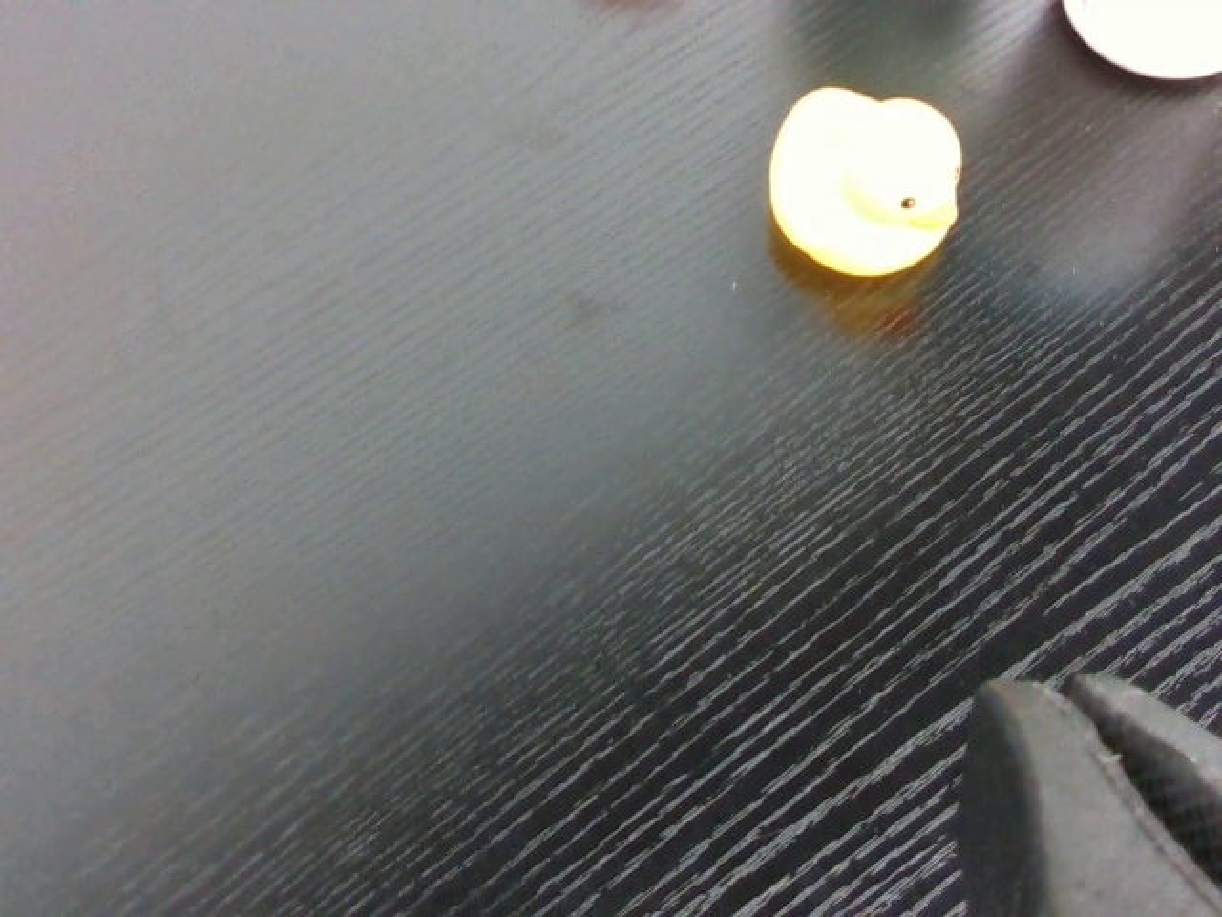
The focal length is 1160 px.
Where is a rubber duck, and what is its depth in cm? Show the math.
Location: (863, 172)
Edge pixels: (850, 273), (878, 99)
Apparent span = sqrt((878 - 850)^2 + (273 - 99)^2) = 176 px
True span: about 4.4 cm
Distance from the camera = focal length * true span / apparent span = 1160 * 4.4 / 176 = 29.0 cm
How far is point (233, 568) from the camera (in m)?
0.291
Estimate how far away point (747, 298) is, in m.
0.311
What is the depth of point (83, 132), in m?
0.353
